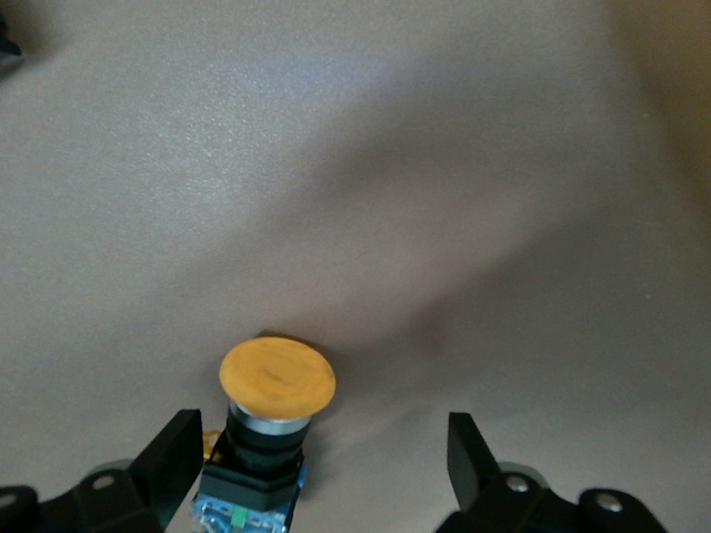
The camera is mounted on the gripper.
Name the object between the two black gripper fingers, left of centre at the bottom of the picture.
A yellow push button
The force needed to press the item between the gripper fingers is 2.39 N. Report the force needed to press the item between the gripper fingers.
The force needed to press it is 2.39 N.
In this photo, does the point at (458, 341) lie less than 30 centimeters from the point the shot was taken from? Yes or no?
Yes
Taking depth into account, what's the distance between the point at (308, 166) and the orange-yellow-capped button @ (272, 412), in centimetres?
7.9 centimeters
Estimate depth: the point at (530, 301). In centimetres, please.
14.8 centimeters
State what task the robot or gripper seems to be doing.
It seems to be lining up to grasp, or release, the push button between its fingers.
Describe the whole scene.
A push button with a round orange-yellow cap, a black body and a translucent blue base lies on a plain greyish surface. Two black gripper fingers reach in from the bottom edge on either side of it. Soft shadows fall across the surface, and a brownish area shows in the top right corner.
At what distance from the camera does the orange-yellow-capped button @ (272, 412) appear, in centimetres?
13.1 centimeters
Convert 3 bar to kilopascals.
3 bar is equal to 300 kilopascals.
